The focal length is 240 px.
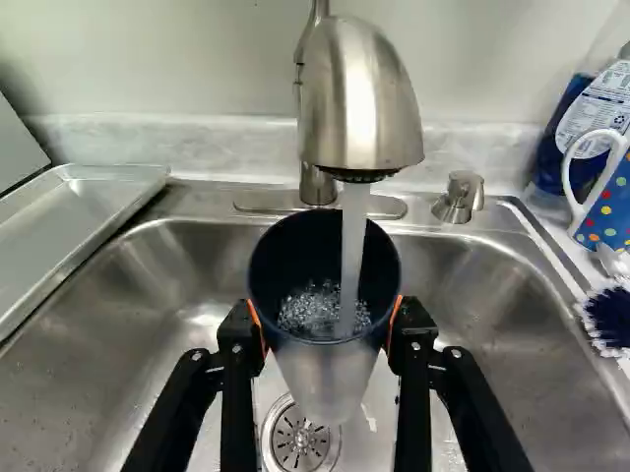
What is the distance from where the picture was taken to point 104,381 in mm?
298

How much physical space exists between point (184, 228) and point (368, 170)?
13.57 inches

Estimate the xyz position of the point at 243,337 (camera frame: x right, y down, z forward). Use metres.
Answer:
(-0.041, 0.048, 0.120)

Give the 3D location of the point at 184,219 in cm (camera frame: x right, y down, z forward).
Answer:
(-20.3, -3.7, 34.3)

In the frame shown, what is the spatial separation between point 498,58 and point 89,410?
68.3 cm

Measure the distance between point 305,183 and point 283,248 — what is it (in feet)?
0.626

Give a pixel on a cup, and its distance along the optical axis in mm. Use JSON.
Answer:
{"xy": [326, 379], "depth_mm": 114}

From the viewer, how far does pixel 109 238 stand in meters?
0.305

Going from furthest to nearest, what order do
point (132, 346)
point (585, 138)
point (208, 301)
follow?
point (208, 301)
point (132, 346)
point (585, 138)

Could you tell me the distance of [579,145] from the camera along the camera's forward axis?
26.0cm

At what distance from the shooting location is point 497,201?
369 mm

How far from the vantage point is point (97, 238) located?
280 millimetres

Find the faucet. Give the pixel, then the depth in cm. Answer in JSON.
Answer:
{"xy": [358, 98], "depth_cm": 8.6}

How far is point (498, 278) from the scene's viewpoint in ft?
0.992

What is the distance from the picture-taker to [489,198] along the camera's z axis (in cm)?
37.4

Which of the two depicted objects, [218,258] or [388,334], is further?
[218,258]

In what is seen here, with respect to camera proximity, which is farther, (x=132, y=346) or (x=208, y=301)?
(x=208, y=301)

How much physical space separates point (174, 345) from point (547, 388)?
0.506 m

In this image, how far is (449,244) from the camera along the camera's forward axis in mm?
317

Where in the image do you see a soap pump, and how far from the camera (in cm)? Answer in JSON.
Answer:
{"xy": [459, 197], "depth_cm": 30.9}

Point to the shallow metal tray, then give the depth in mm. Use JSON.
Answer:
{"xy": [85, 221], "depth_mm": 334}

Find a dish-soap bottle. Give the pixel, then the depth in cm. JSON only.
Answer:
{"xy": [575, 127], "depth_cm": 28.3}
